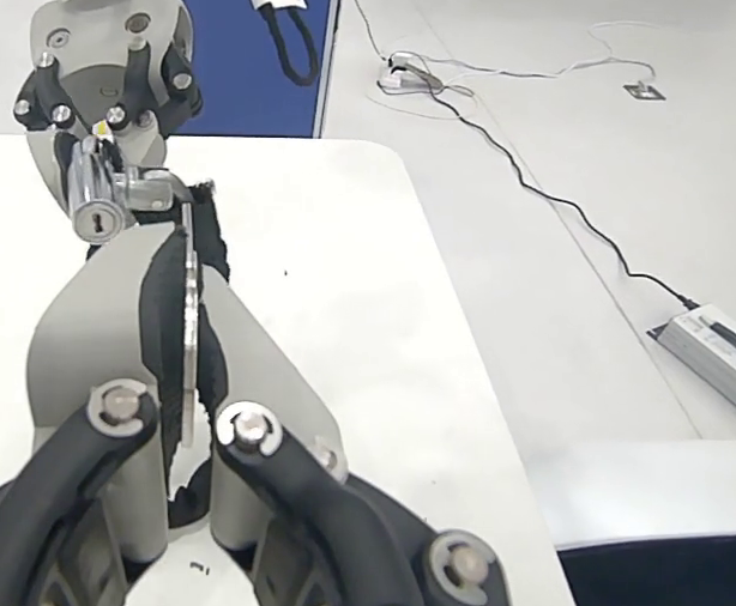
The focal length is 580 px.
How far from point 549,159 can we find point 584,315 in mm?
733

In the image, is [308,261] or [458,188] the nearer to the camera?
[308,261]

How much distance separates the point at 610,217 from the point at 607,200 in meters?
0.087

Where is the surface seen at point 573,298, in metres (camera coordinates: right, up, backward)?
(0.476, 0.012, -1.558)

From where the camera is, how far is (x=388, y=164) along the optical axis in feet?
2.254

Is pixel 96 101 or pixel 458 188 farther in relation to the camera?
pixel 458 188

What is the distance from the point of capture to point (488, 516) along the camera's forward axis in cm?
39.6

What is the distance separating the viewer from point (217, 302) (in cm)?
11.4

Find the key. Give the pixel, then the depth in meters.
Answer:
[189, 286], 0.116 meters

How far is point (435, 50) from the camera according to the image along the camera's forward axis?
2.659m

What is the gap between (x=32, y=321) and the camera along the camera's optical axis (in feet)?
1.390

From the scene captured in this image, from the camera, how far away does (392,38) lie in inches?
106.63

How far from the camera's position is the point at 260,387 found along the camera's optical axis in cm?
9.8

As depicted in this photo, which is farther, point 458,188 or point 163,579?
point 458,188

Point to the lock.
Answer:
(96, 199)

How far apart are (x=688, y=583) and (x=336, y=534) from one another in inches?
31.58

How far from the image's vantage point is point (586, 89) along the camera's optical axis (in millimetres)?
2502

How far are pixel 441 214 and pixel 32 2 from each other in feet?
8.209

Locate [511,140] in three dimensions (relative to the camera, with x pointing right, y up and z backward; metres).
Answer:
(0.473, 0.552, -2.126)
